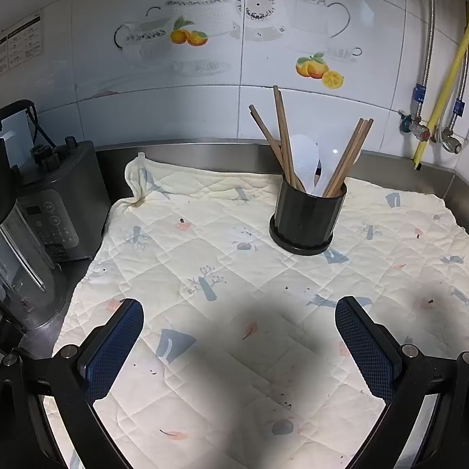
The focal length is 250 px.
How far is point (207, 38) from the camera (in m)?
0.32
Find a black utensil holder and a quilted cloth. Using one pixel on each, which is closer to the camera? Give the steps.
Black utensil holder: pixel (304, 219), depth ≈ 34.6 cm
Quilted cloth: pixel (238, 371), depth ≈ 24.3 cm
Comparison: 24.3 < 34.6
Answer: quilted cloth
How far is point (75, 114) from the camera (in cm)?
38.0
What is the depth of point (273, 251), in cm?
38.8
